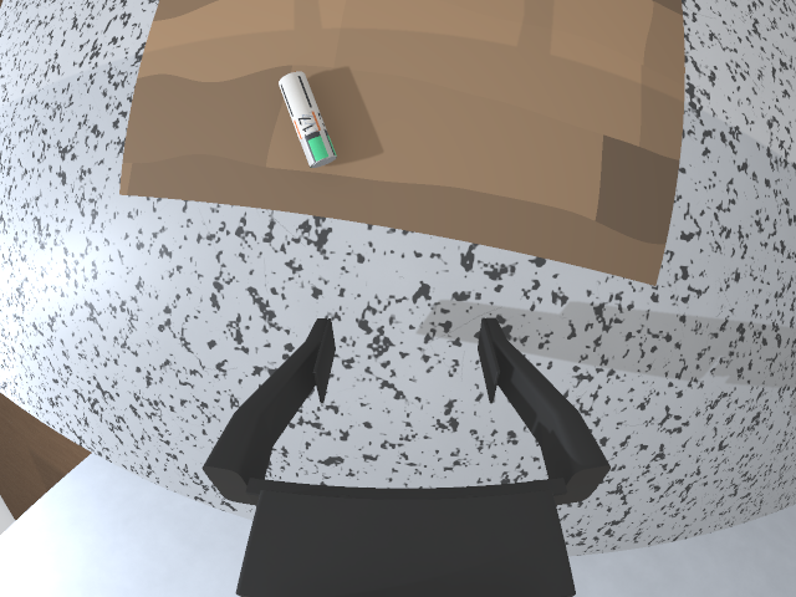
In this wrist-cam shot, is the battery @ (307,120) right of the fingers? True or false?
false

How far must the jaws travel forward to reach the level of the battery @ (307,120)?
about 43 mm

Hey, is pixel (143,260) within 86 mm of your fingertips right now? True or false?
false

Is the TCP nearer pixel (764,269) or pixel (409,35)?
pixel (409,35)

